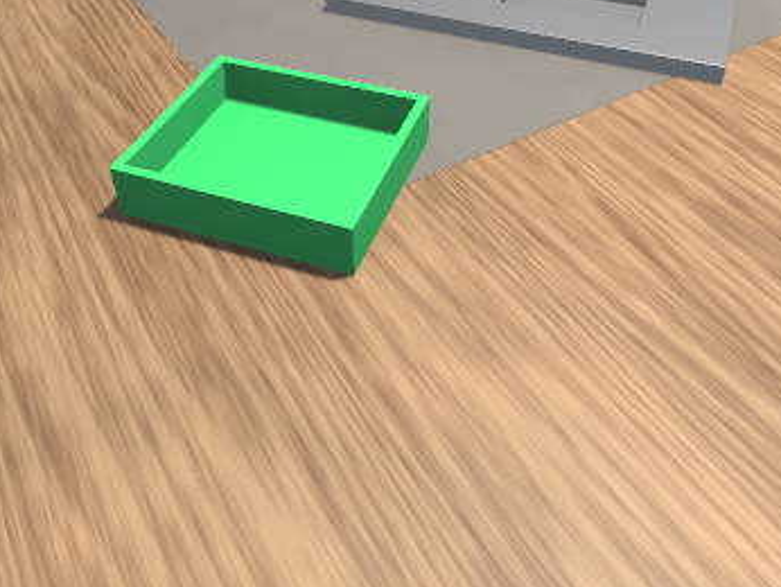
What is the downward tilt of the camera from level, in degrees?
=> 46
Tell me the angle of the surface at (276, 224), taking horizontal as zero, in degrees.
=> 90
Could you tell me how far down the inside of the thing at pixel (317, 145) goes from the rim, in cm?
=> 2
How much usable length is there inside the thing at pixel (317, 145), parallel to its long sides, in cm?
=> 9
